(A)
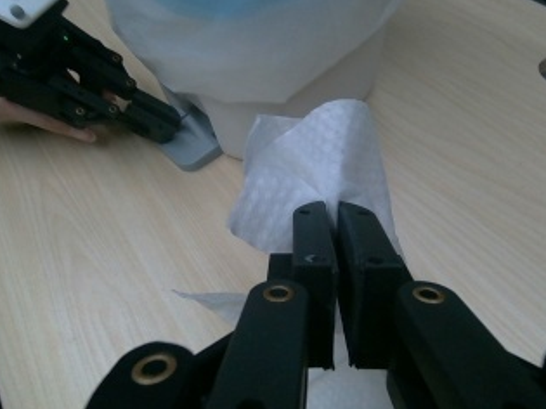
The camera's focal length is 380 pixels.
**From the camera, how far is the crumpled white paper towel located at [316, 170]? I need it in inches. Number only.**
5.1

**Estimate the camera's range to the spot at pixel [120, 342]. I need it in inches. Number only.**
9.6

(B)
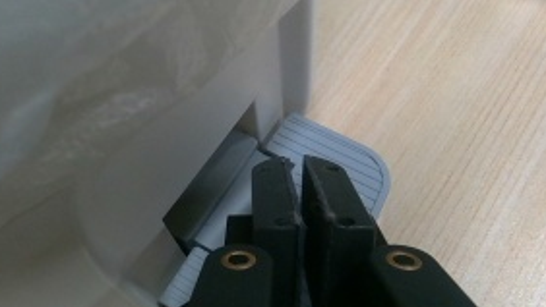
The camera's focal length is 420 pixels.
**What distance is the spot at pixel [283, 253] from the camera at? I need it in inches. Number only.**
2.9

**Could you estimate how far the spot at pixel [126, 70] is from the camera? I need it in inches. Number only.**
1.6

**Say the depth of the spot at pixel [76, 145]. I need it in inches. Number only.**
1.7

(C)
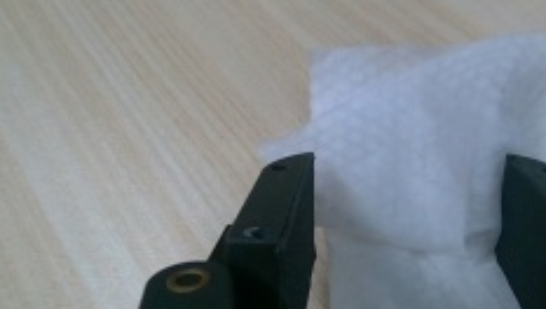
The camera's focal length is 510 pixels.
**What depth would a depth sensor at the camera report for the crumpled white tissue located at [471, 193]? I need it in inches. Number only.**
3.4

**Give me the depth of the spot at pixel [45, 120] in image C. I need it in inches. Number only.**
6.0

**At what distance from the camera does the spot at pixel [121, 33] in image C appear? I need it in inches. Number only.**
6.3

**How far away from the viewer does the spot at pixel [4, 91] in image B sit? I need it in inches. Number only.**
1.1

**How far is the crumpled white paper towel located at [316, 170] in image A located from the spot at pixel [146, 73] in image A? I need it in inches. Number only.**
12.7

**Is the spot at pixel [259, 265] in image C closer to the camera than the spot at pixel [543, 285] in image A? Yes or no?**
yes

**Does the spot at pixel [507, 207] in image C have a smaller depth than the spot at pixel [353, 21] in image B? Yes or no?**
yes

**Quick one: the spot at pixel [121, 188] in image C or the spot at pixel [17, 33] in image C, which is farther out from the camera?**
spot at pixel [17, 33] in image C

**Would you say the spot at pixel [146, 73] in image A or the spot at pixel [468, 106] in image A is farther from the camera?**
spot at pixel [146, 73] in image A

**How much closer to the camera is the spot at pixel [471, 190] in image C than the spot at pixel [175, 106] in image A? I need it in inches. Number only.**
10.2

